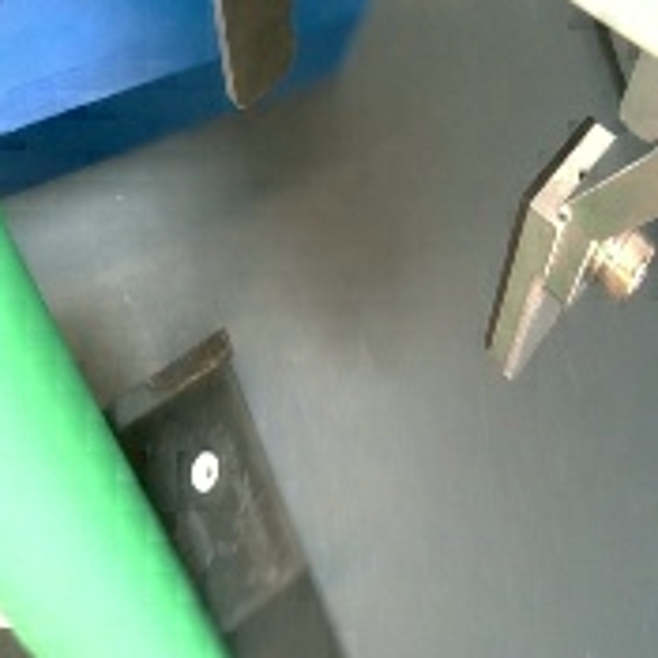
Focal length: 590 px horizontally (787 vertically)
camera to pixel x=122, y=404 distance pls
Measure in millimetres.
About 173 millimetres from the camera.
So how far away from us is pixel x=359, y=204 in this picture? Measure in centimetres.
That's 25.1 centimetres.
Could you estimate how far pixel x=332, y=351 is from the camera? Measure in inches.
Pixel x=332, y=351 sits about 9.7 inches away.
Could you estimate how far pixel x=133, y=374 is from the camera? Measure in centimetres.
I'd say 23.1 centimetres.
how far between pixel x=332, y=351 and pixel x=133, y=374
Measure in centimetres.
Roughly 7.9 centimetres in a straight line.
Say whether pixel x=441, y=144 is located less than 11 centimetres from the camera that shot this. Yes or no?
No.
